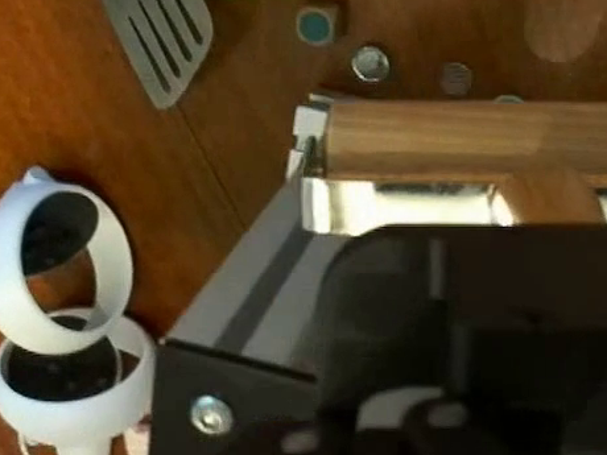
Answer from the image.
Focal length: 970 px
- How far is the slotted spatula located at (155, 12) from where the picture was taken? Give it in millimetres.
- It's roughly 514 mm from the lens.
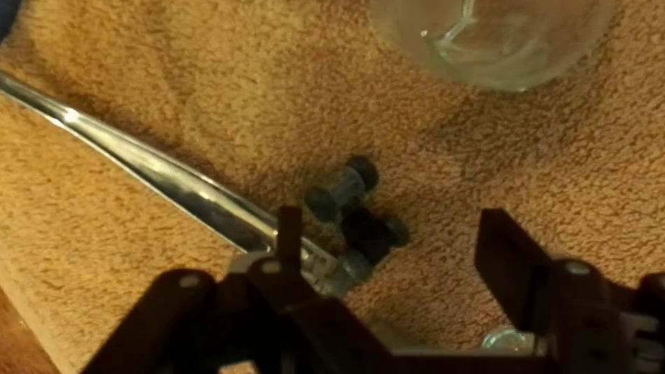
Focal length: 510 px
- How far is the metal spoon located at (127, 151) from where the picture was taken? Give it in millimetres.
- It's roughly 166 mm from the lens.
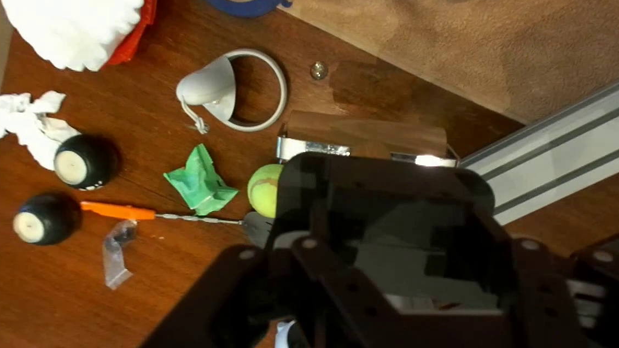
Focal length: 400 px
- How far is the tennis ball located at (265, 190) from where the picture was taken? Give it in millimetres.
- It's roughly 448 mm from the lens.
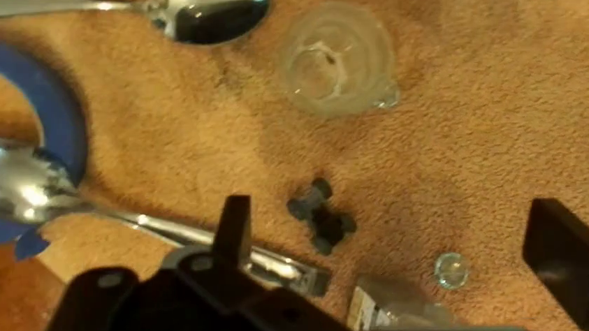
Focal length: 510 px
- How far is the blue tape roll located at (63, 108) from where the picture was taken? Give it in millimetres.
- It's roughly 252 mm from the lens.
